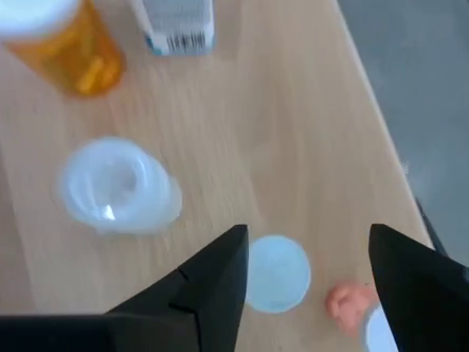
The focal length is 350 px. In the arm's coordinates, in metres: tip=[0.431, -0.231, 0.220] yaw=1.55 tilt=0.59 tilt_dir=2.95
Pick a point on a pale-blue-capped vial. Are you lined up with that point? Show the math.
Pale-blue-capped vial: at (277, 274)
Going straight down, the gripper lands at: (308, 248)
Gap right in the image: about -0.011 m
Gap up in the image: about -0.009 m
Image right, in the arm's axes = (cos(yaw), sin(yaw)) = (cos(1.55), sin(1.55)) = (0.021, 1.000)
Image up, in the arm's axes = (-sin(yaw), cos(yaw)) = (-1.000, 0.021)
Move = gap right * image right + gap up * image up = -0.011 * (0.021, 1.000) + (-0.009) * (-1.000, 0.021) = (0.009, -0.011) m
Goal = tip + move = (0.431, -0.231) + (0.009, -0.011) = (0.440, -0.242) m
Distance to move = sqrt(0.009^2 + (-0.011)^2) = 0.014 m
Lined up (within 0.02 m)? 0.014 < 0.02, so yes
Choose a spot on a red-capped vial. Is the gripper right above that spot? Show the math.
Red-capped vial: at (345, 303)
Going straight down, the gripper lands at: (308, 248)
Gap right in the image: about 0.028 m
Gap up in the image: about -0.024 m
Image right, in the arm's axes = (cos(yaw), sin(yaw)) = (cos(1.55), sin(1.55)) = (0.021, 1.000)
Image up, in the arm's axes = (-sin(yaw), cos(yaw)) = (-1.000, 0.021)
Move = gap right * image right + gap up * image up = 0.028 * (0.021, 1.000) + (-0.024) * (-1.000, 0.021) = (0.025, 0.027) m
Goal = tip + move = (0.431, -0.231) + (0.025, 0.027) = (0.456, -0.204) m
Distance to move = sqrt(0.025^2 + 0.027^2) = 0.037 m
Lined up (within 0.02 m)? 0.037 >= 0.02, so no
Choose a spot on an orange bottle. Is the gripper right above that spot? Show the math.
Orange bottle: at (74, 51)
Going straight down, the gripper lands at: (308, 248)
Gap right in the image: about -0.099 m
Gap up in the image: about 0.084 m
Image right, in the arm's axes = (cos(yaw), sin(yaw)) = (cos(1.55), sin(1.55)) = (0.021, 1.000)
Image up, in the arm's axes = (-sin(yaw), cos(yaw)) = (-1.000, 0.021)
Move = gap right * image right + gap up * image up = -0.099 * (0.021, 1.000) + 0.084 * (-1.000, 0.021) = (-0.086, -0.097) m
Goal = tip + move = (0.431, -0.231) + (-0.086, -0.097) = (0.345, -0.328) m
Distance to move = sqrt((-0.086)^2 + (-0.097)^2) = 0.130 m
Lined up (within 0.02 m)? 0.130 >= 0.02, so no
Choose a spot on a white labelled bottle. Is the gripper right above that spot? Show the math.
White labelled bottle: at (175, 21)
Going straight down, the gripper lands at: (308, 248)
Gap right in the image: about -0.059 m
Gap up in the image: about 0.110 m
Image right, in the arm's axes = (cos(yaw), sin(yaw)) = (cos(1.55), sin(1.55)) = (0.021, 1.000)
Image up, in the arm's axes = (-sin(yaw), cos(yaw)) = (-1.000, 0.021)
Move = gap right * image right + gap up * image up = -0.059 * (0.021, 1.000) + 0.110 * (-1.000, 0.021) = (-0.111, -0.057) m
Goal = tip + move = (0.431, -0.231) + (-0.111, -0.057) = (0.320, -0.288) m
Distance to move = sqrt((-0.111)^2 + (-0.057)^2) = 0.125 m
Lined up (within 0.02 m)? 0.125 >= 0.02, so no
